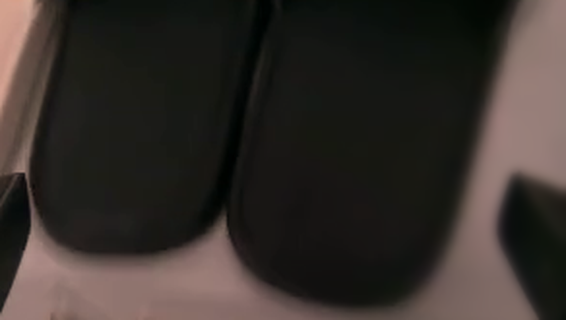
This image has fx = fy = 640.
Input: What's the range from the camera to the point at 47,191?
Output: around 26.0 centimetres
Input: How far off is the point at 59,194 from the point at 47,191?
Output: around 0.6 centimetres
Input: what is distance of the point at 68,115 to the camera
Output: around 27.5 centimetres
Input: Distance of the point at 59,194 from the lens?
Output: around 25.9 centimetres
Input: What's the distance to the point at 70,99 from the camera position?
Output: around 27.9 centimetres
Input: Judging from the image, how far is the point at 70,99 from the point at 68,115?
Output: around 0.8 centimetres
